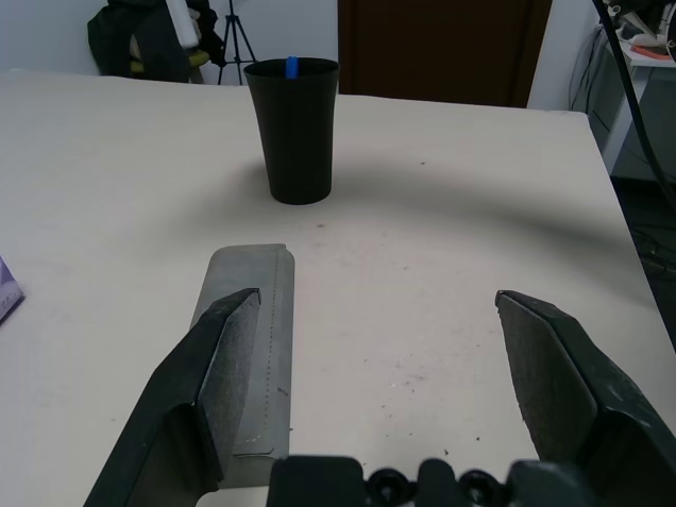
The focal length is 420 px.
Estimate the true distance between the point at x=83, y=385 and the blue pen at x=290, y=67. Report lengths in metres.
0.303

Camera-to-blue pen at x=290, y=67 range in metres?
0.381

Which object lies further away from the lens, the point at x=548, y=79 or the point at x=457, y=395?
point at x=548, y=79

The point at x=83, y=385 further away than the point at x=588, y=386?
Yes

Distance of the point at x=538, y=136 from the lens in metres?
0.529

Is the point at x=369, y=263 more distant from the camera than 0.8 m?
No

